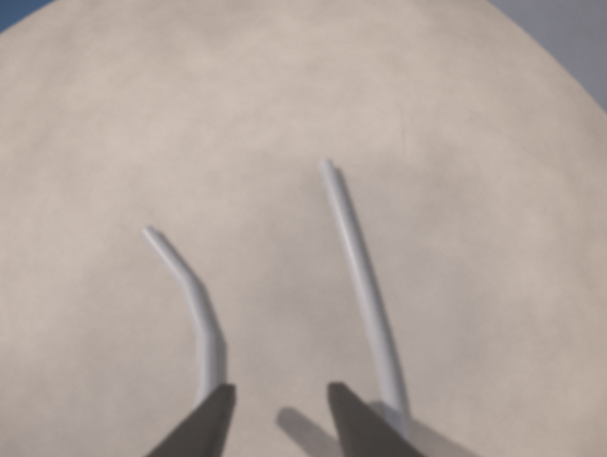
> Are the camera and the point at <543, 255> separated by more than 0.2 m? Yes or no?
No
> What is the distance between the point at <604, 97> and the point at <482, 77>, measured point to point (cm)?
The distance is about 35.2 cm.
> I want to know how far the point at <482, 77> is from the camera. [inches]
8.2 in.
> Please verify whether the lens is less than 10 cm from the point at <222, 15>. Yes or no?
No
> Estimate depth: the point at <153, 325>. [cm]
Depth: 14.8 cm.
